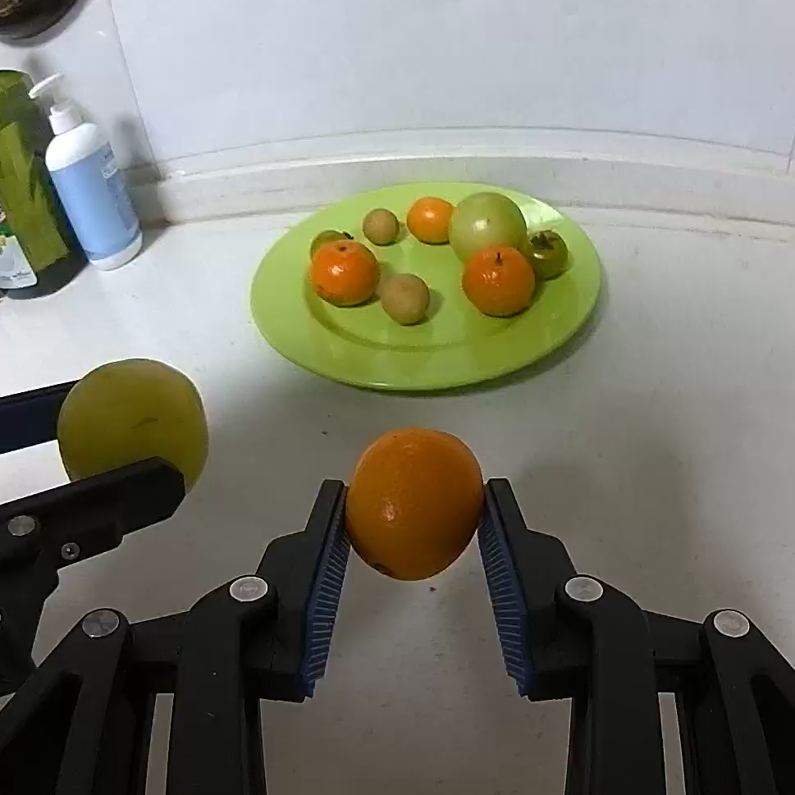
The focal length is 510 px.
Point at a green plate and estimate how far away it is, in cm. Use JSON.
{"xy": [358, 346], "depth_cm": 27.2}
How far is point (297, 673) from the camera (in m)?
0.063
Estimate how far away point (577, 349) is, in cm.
27.1
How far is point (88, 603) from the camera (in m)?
0.179
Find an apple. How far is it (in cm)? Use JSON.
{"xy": [486, 221], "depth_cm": 29.2}
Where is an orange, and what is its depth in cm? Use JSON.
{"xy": [418, 483], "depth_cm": 10.1}
